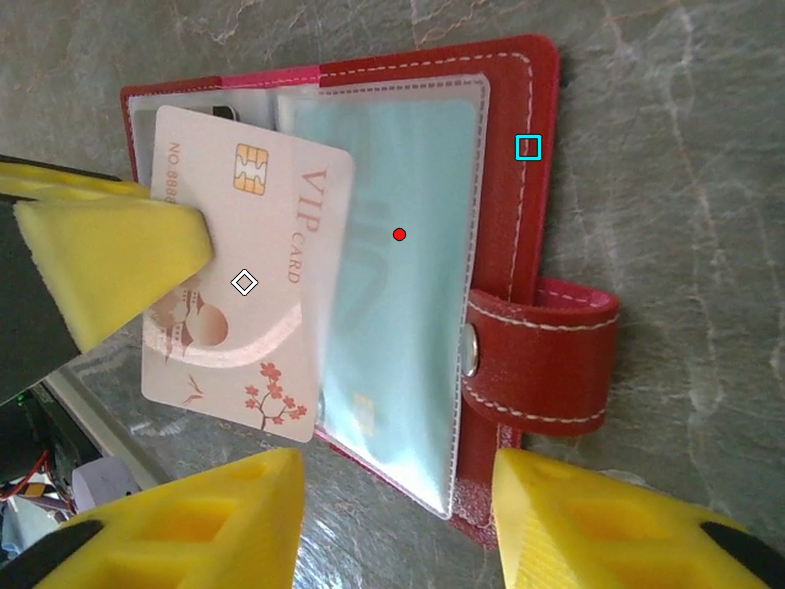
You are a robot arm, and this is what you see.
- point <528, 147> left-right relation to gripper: right
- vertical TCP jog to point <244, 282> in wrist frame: 1.8 cm up
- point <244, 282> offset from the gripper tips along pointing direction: 4.9 cm
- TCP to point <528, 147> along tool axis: 1.5 cm
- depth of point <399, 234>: 10.3 cm
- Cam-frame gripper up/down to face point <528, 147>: up
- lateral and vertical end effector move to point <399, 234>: 0.0 cm to the left / 3.8 cm up
